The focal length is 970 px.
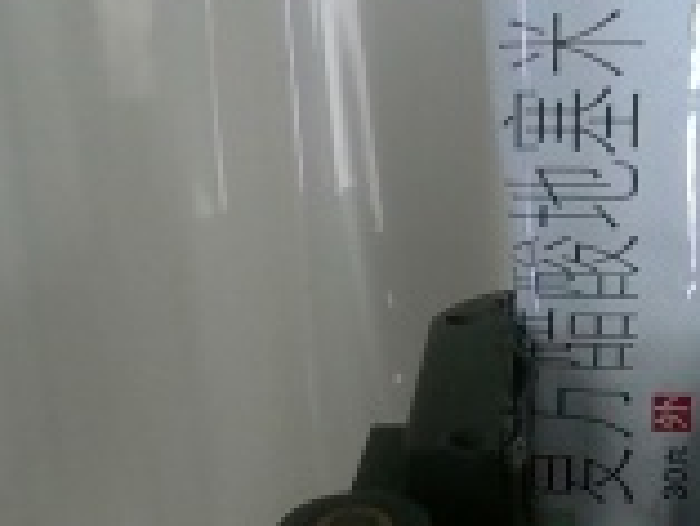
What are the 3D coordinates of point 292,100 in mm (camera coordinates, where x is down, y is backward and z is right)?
(-36, -224, -12)

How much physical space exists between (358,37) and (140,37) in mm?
49

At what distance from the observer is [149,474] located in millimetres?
235

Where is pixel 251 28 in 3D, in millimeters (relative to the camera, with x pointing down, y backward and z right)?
(-51, -225, -20)

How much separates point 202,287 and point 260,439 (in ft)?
0.121

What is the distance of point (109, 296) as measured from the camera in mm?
235

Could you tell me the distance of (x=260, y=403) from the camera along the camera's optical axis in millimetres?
229

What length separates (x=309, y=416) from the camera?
0.227 metres

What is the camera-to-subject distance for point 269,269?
0.227 meters

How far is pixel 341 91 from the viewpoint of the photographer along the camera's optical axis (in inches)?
8.74

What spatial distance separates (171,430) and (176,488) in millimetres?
14

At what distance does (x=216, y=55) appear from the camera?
0.746ft

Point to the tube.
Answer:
(626, 345)

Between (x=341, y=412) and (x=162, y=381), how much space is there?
0.042 m

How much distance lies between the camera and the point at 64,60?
9.24 inches
